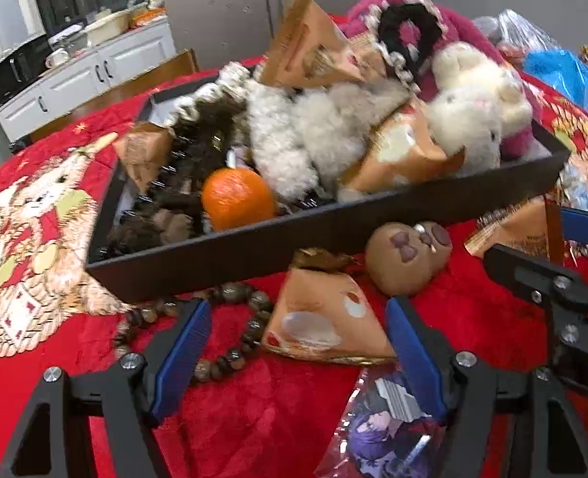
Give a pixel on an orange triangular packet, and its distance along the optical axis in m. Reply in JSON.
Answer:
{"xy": [326, 323], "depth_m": 0.102}

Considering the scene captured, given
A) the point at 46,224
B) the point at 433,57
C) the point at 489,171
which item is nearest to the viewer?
the point at 489,171

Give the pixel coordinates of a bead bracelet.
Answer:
(230, 333)

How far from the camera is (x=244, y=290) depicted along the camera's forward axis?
5.56 inches

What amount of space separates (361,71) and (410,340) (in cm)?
12.8

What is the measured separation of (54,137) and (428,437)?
55.1cm

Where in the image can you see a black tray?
[307,240]

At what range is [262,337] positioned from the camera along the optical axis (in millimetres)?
126

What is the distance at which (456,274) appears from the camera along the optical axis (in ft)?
0.449

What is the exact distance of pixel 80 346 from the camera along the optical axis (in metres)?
0.131

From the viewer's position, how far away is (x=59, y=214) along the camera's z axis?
0.209 m

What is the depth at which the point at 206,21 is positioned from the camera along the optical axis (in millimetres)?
858

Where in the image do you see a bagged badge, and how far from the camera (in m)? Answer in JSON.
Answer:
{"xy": [384, 429], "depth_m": 0.095}

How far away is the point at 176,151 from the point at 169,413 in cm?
14.8

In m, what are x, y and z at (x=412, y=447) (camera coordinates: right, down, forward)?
(0.046, 0.083, 0.088)

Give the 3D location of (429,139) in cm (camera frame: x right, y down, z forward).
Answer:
(6.3, -4.6, 12.1)

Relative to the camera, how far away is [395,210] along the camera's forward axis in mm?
131

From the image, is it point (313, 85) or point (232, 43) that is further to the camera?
point (232, 43)

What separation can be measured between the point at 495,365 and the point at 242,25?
4.013ft

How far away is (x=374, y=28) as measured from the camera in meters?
0.132

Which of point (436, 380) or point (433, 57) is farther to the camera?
point (433, 57)
